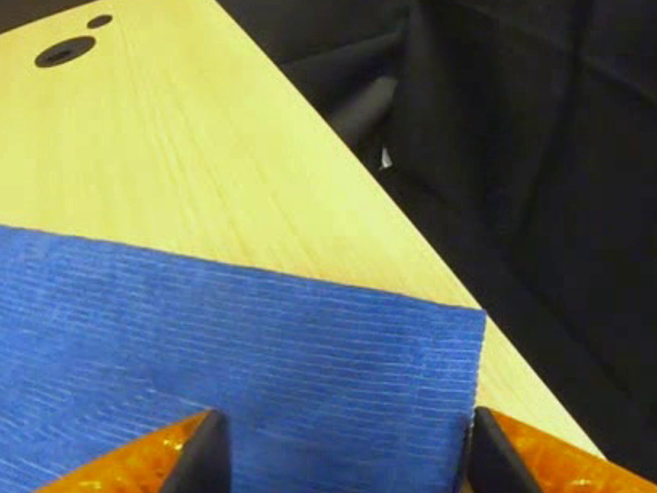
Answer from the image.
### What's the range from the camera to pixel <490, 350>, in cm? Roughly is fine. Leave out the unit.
16

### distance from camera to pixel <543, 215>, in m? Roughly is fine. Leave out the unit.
0.60

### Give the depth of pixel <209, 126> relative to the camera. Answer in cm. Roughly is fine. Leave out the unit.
27

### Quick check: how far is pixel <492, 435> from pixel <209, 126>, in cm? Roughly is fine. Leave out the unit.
23

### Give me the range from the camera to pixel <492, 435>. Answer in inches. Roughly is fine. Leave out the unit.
5

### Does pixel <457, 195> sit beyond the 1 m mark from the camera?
no

